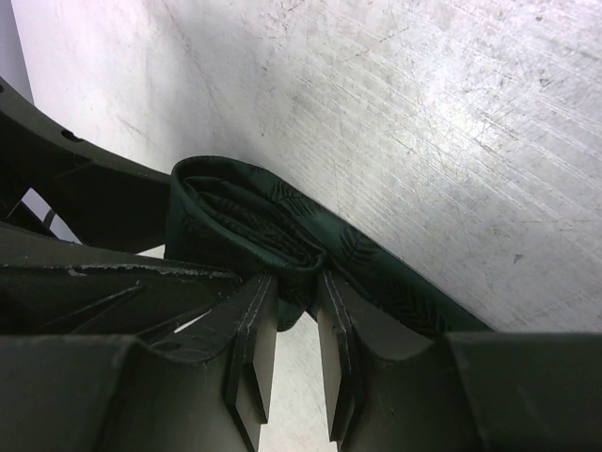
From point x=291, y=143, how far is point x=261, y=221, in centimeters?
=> I get 3 cm.
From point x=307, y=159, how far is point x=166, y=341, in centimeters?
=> I get 9 cm.
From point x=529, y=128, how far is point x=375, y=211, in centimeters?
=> I get 5 cm.
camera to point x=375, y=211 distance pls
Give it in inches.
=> Roughly 5 in.
